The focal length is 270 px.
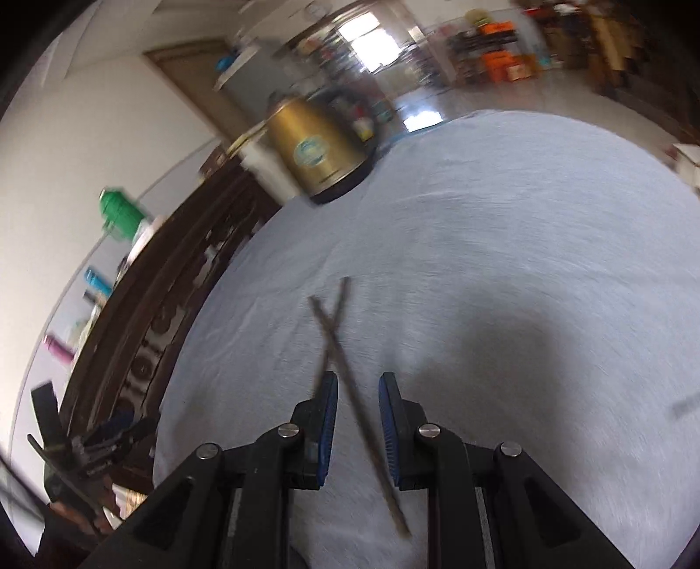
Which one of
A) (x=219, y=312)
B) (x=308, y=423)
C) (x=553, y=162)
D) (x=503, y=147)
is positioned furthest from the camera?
(x=219, y=312)

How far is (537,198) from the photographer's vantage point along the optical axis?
0.628 feet

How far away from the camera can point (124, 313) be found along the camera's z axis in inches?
15.57

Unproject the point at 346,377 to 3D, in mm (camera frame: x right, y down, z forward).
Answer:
(-6, 54, 203)

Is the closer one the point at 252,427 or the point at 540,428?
the point at 540,428

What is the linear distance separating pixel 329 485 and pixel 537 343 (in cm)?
16.3

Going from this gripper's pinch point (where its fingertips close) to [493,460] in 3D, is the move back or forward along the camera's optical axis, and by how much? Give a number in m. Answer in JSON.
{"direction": "back", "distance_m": 0.065}

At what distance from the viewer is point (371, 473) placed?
0.145m

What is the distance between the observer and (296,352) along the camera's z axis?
0.840 feet

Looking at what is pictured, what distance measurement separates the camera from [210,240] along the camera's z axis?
613mm

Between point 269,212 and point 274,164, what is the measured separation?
837 mm

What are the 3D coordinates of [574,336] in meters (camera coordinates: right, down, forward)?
(0.131, 0.017, 0.120)

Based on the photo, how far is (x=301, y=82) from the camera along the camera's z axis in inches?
77.11

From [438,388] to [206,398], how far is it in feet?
0.995

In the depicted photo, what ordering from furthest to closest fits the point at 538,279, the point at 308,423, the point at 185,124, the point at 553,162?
the point at 185,124 > the point at 553,162 > the point at 538,279 > the point at 308,423

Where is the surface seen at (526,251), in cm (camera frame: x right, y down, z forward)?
(13.2, -4.4, 17.3)

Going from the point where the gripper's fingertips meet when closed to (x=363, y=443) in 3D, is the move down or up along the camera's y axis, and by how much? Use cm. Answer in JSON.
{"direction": "down", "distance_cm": 5.3}

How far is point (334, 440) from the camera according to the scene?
0.175 meters

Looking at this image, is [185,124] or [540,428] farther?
[185,124]

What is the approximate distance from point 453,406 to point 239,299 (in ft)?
1.262

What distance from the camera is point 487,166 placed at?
0.261 m

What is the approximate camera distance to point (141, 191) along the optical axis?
1.177 metres

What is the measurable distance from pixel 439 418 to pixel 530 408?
5.5 centimetres

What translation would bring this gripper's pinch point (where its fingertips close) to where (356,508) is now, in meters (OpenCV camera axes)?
(0.000, 0.088, 0.004)

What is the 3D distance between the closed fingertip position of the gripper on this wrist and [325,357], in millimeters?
104

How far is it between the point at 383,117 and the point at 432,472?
402.1 cm

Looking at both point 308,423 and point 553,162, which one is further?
point 553,162
